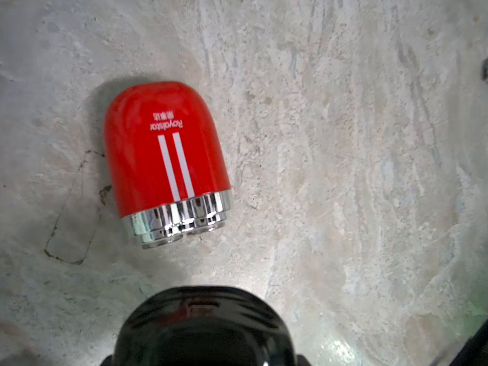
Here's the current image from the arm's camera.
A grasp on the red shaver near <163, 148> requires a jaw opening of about 5.3 cm.
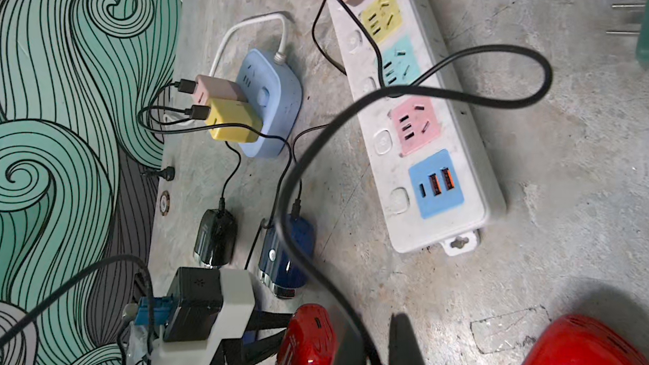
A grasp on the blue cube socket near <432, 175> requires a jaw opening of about 3.1 cm.
